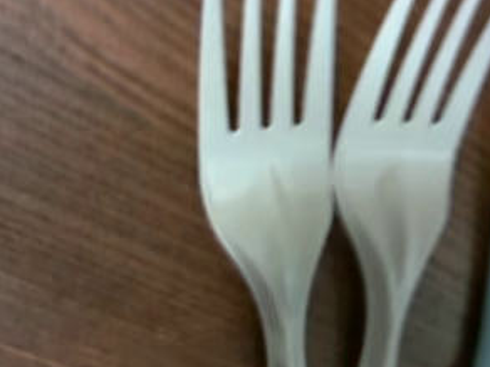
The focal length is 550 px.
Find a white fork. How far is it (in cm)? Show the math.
Pixel: (395, 153)
Edge pixels: (338, 141), (451, 179)
Size in pixels = √((451 - 338)² + (179 - 141)²) = 119 px
Physical size ≈ 2.6 cm
Distance from the camera = focal length · physical size / size in pixels = 550 · 2.6 / 119 = 12.0 cm
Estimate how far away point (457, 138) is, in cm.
11.5
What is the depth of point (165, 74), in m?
0.10
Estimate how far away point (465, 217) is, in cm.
12.4
